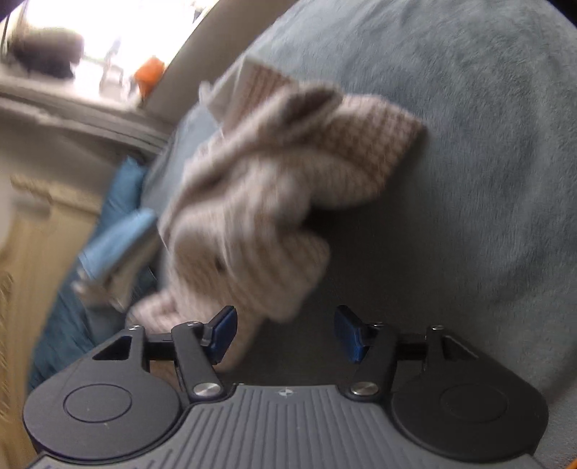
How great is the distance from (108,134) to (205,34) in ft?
2.620

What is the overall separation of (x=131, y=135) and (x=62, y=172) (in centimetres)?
51.1

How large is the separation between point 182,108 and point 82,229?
96.2cm

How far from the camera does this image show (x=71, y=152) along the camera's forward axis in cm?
124.2

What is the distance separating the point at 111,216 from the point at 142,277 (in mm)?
558

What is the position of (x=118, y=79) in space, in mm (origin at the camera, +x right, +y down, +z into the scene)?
(-1377, -1414, 1574)

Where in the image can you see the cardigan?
[274,188]

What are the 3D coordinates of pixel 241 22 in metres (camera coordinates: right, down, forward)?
(-0.227, -1.178, 1.007)

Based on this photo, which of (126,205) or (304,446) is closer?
(304,446)

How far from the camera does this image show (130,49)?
1462 mm

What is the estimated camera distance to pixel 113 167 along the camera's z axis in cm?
143.3

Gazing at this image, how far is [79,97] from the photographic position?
108.5cm

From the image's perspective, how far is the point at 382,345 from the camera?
84 millimetres

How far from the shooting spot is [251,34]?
3.521 feet

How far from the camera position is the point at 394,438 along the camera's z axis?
0.043 metres

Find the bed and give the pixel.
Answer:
[469, 162]

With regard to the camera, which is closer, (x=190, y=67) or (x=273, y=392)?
(x=273, y=392)

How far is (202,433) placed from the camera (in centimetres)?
4.6

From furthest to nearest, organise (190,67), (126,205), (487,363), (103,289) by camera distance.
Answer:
1. (190,67)
2. (126,205)
3. (103,289)
4. (487,363)
